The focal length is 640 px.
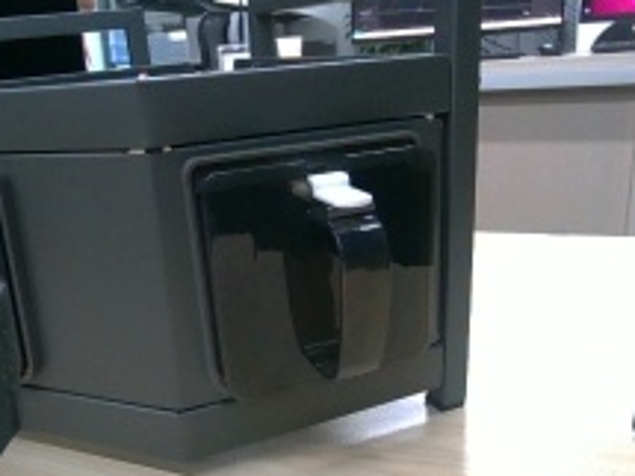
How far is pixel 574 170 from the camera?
5.804 ft

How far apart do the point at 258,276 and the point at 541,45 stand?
2.187 meters

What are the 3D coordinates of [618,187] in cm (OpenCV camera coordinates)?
(78.2, -12.9, 174.7)

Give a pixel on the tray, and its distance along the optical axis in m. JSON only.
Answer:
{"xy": [116, 232], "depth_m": 0.133}

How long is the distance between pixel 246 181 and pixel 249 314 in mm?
28

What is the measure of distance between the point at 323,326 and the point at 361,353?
15 mm

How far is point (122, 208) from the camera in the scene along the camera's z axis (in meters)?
0.130

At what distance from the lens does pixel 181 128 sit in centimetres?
12.5

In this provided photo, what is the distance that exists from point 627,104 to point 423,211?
1.757 m

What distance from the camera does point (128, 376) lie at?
0.477 ft

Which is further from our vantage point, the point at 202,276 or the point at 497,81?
the point at 497,81

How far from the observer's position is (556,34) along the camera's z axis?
2.112m

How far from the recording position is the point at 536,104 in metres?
1.759

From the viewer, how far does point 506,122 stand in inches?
70.58

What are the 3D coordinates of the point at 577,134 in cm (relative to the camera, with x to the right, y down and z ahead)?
(67.5, -26.9, 174.7)

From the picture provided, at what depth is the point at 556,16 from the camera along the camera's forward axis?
2111mm

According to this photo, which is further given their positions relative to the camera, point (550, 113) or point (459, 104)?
point (550, 113)

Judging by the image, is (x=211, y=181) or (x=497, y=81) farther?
(x=497, y=81)
